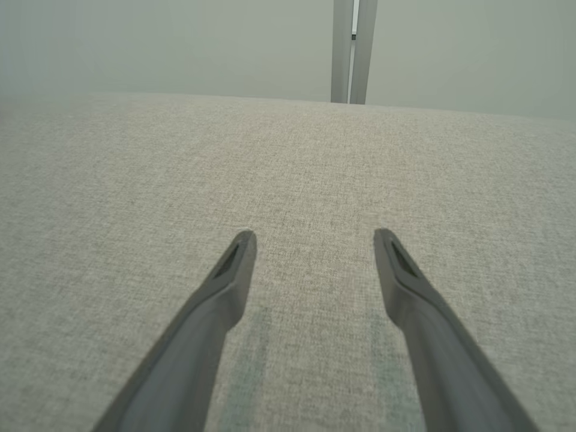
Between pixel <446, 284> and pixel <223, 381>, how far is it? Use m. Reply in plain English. Straight-line distance, pixel <223, 381> to pixel <446, 284>: 0.105 m.
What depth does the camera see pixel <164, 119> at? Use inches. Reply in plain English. Measured from the camera, pixel <164, 119> is 11.7 in away.
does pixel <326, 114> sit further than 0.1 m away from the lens yes
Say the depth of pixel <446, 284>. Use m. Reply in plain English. Relative to the camera, pixel <446, 284> sits at a depth of 0.134 m.
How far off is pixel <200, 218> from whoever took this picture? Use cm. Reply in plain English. Pixel <200, 218> sits 17.6 cm from the camera.
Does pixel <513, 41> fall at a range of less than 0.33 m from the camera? no
